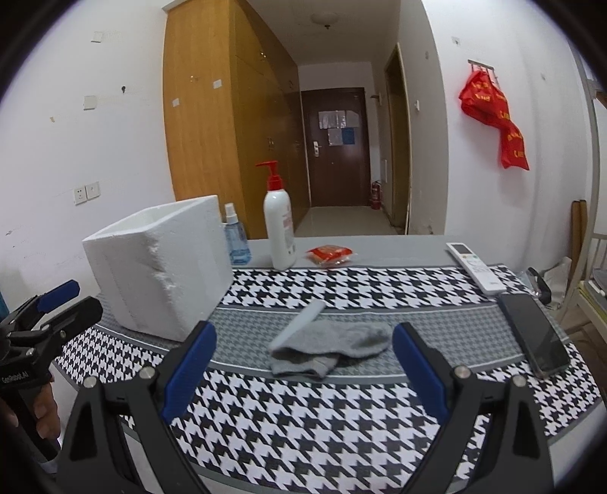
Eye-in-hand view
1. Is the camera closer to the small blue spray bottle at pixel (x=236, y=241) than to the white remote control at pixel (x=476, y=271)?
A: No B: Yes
A
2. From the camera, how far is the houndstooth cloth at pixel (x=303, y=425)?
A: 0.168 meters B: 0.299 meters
A
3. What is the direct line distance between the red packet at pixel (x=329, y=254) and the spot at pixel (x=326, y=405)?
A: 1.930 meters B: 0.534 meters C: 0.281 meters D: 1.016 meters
C
